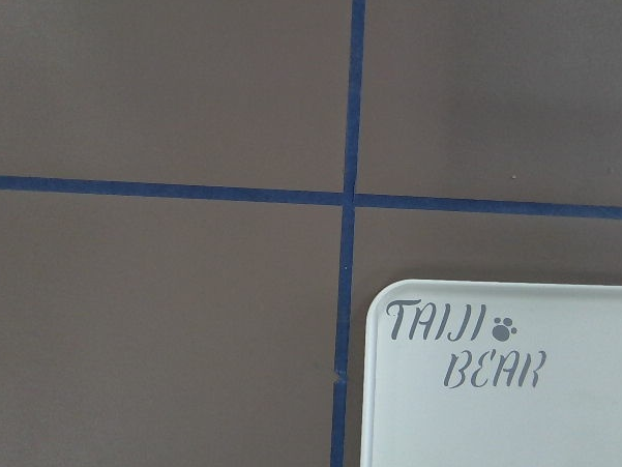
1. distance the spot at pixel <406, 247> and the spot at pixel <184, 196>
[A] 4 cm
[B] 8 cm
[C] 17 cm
C
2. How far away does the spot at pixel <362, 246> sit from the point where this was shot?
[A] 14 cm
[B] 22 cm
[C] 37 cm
C
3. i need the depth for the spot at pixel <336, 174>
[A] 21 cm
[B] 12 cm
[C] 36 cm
C
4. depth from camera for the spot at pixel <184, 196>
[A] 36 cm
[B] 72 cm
A
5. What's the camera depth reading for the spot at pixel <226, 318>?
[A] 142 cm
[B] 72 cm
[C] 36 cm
C
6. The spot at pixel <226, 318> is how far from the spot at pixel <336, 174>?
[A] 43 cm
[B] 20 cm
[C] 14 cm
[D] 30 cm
C
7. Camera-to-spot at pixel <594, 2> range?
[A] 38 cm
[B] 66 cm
A
